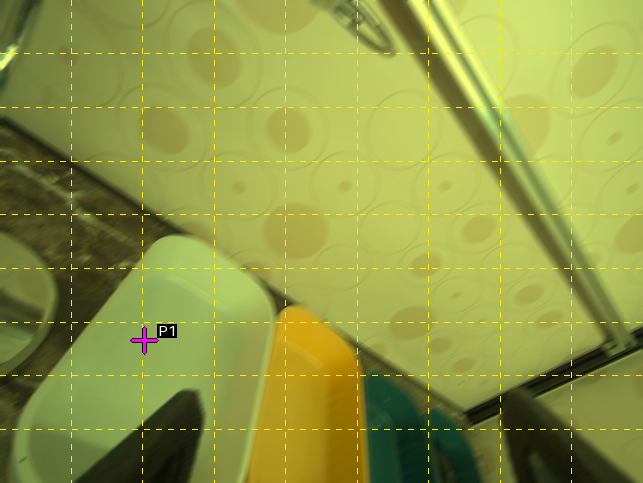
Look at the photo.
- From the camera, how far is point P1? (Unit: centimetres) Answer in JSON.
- {"estimate_cm": 32.1}
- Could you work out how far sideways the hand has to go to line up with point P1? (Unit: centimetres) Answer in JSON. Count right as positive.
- {"right_cm": -21.7}
